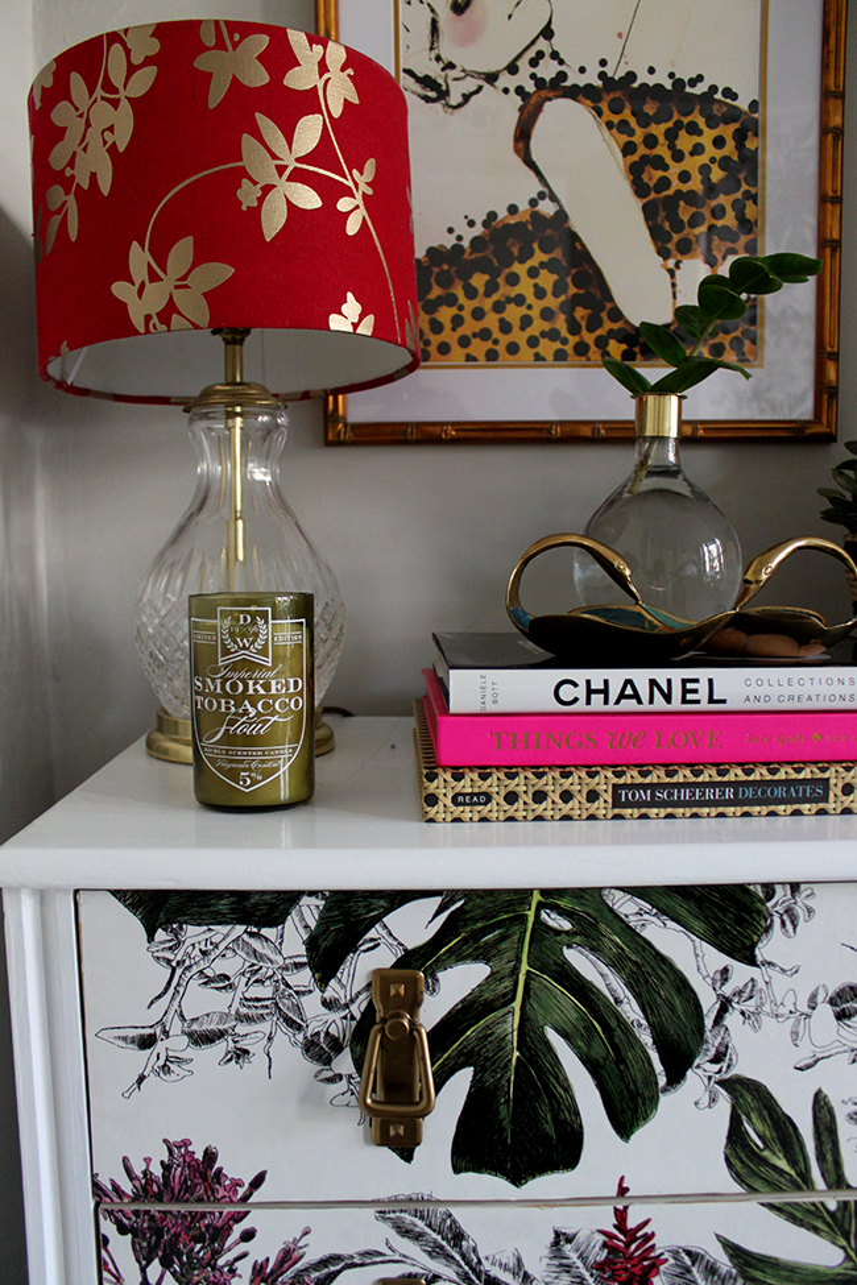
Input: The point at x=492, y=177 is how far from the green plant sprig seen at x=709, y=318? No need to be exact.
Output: ~24 cm
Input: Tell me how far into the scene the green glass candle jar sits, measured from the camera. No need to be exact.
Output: ~58 cm
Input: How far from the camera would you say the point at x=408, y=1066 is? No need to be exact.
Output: ~54 cm
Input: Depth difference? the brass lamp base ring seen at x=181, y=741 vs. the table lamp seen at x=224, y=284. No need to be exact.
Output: ~14 cm
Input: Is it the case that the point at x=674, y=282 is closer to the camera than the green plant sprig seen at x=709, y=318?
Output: no
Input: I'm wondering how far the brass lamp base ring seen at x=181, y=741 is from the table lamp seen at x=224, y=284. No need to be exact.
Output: ~31 cm
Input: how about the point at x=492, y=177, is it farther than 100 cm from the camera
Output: no
